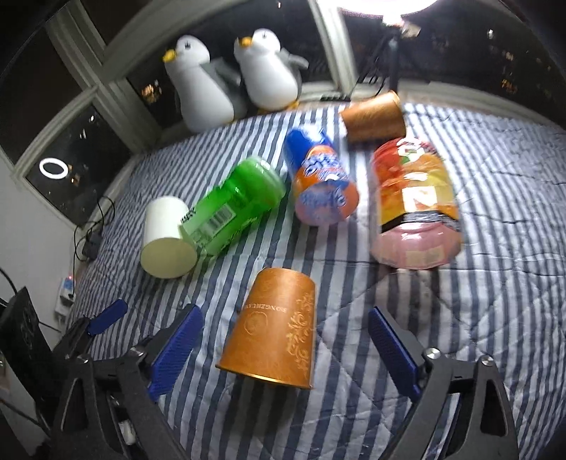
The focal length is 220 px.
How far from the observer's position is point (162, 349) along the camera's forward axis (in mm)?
71

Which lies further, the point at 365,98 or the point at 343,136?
the point at 365,98

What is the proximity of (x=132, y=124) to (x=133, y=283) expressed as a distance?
653mm

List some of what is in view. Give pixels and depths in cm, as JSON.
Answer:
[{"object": "striped blanket", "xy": [460, 301], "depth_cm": 14.5}, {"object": "orange-brown cup", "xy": [274, 324], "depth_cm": 13.6}]

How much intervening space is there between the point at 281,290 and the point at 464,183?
0.258 m

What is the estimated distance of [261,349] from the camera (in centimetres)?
12.5

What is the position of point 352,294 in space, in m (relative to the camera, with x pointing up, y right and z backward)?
(-0.044, 0.062, -0.188)

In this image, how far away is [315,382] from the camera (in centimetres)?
15.7

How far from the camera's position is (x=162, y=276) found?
0.253 metres

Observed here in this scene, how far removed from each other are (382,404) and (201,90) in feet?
1.988

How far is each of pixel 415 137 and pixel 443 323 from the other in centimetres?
26.5

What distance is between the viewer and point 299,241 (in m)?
0.235

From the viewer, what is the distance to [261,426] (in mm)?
146

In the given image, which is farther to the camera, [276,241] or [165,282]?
[165,282]

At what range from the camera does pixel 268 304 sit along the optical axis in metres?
0.146

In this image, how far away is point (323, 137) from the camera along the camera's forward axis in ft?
0.744

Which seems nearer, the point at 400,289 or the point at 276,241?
the point at 400,289

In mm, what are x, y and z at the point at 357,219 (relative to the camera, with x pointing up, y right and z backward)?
(28, 79, -225)
